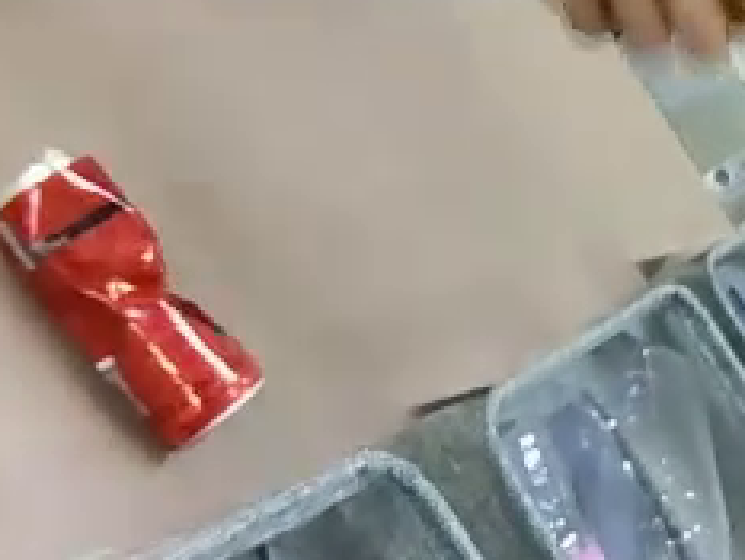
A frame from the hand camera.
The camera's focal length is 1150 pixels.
**Question:** Please, the length of the crushed red can at (x=81, y=244), in centimeters? Number only.
**Answer:** 13.0

**Question:** i wonder if the crushed red can at (x=81, y=244) is wider than 2.2 cm
(Y/N)
**Answer:** Y.

